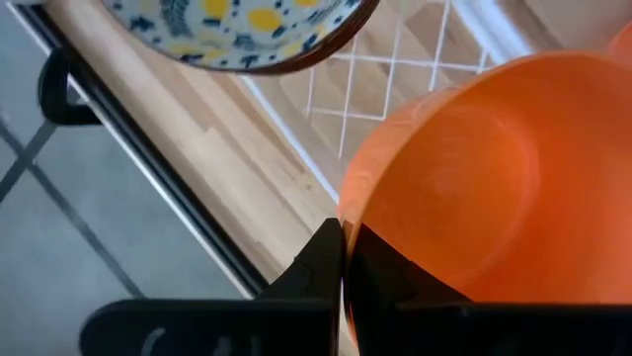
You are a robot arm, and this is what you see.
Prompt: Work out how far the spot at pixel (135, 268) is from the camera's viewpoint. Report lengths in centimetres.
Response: 160.9 cm

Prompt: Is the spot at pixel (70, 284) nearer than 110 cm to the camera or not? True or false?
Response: False

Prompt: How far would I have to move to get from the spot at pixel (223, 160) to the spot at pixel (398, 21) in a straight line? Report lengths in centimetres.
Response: 25.2 cm

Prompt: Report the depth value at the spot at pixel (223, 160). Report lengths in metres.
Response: 0.398 m

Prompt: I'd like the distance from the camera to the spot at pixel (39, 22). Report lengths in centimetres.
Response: 40.4 cm

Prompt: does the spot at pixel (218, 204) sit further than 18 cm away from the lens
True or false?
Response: True

